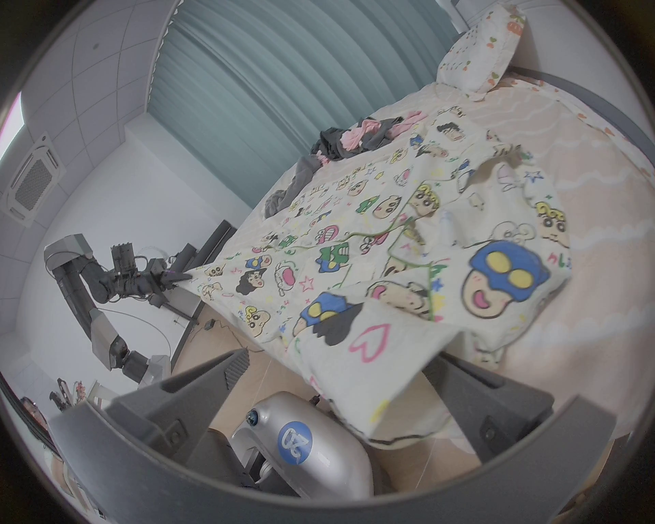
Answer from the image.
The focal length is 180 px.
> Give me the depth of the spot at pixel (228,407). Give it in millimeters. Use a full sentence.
The depth of the spot at pixel (228,407) is 794 millimeters.
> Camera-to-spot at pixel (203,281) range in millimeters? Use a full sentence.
From where the picture was taken, the spot at pixel (203,281) is about 329 millimeters away.
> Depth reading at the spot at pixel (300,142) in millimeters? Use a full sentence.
Seen from the camera, the spot at pixel (300,142) lies at a depth of 1598 millimeters.
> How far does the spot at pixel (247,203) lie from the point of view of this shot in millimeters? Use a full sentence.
From the lens, the spot at pixel (247,203) is about 2700 millimeters away.
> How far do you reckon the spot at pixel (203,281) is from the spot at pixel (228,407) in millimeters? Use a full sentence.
The distance of the spot at pixel (203,281) from the spot at pixel (228,407) is about 1011 millimeters.
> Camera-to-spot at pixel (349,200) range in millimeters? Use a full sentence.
The spot at pixel (349,200) lies at roughly 340 millimeters from the camera.
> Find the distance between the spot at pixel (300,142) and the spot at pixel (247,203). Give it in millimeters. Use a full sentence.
The vector from the spot at pixel (300,142) to the spot at pixel (247,203) has a length of 1542 millimeters.
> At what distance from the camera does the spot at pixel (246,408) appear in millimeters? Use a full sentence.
The spot at pixel (246,408) sits 720 millimeters from the camera.
